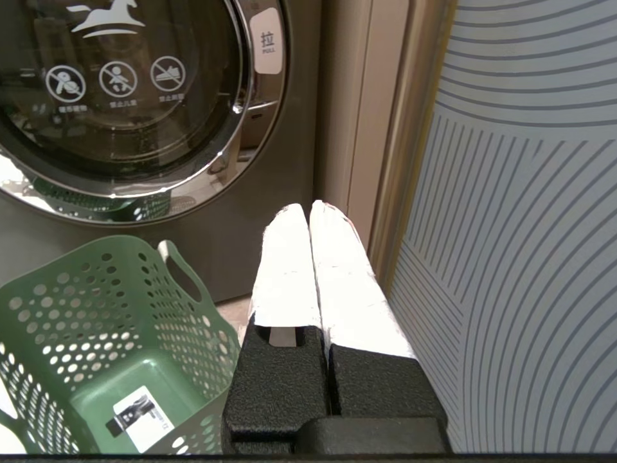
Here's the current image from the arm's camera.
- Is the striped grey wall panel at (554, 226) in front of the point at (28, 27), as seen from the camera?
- yes
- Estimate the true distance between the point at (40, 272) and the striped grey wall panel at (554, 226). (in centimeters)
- 68.3 centimeters
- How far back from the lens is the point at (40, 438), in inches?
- 20.3 inches
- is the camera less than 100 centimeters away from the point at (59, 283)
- yes
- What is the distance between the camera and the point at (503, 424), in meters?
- 0.417 meters
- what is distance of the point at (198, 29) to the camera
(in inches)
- 23.5 inches
